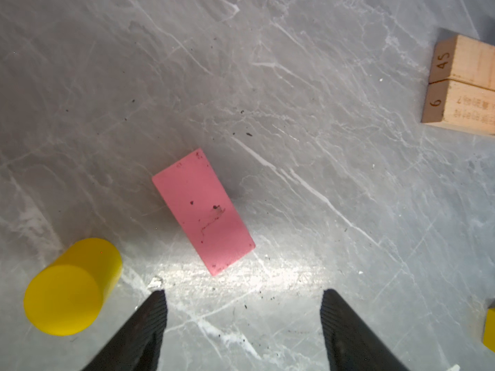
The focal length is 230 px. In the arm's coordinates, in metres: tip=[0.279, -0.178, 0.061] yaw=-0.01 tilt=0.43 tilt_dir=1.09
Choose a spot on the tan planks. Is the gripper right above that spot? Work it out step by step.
Tan planks: pixel (464, 85)
Going straight down, the gripper lands at: (229, 264)
Error right in the picture: about 0.149 m
Error up in the picture: about 0.096 m
Picture right, in the arm's axes = (cos(yaw), sin(yaw)) = (cos(-0.01), sin(-0.01)) = (1.000, -0.010)
Picture up, in the arm's axes = (-sin(yaw), cos(yaw)) = (0.010, 1.000)
Move = error right * picture right + error up * picture up = 0.149 * (1.000, -0.010) + 0.096 * (0.010, 1.000) = (0.150, 0.095) m
Target = tip + move = (0.279, -0.178) + (0.150, 0.095) = (0.429, -0.083) m
Length of the move = sqrt(0.150^2 + 0.095^2) = 0.178 m
Lined up (within 0.02 m)? 0.178 >= 0.02, so no
